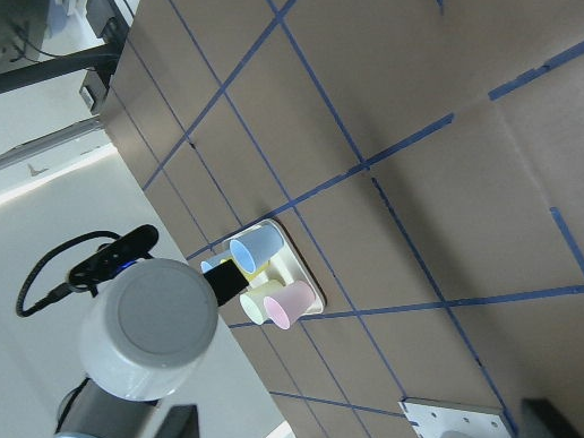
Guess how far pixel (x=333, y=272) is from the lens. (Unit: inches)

about 37.6 in

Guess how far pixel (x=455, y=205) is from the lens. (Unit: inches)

about 25.7 in

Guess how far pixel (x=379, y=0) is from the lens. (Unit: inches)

about 23.4 in

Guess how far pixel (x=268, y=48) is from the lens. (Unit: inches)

about 31.2 in

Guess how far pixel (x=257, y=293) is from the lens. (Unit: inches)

about 44.0 in

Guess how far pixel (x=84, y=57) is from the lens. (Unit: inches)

about 50.5 in

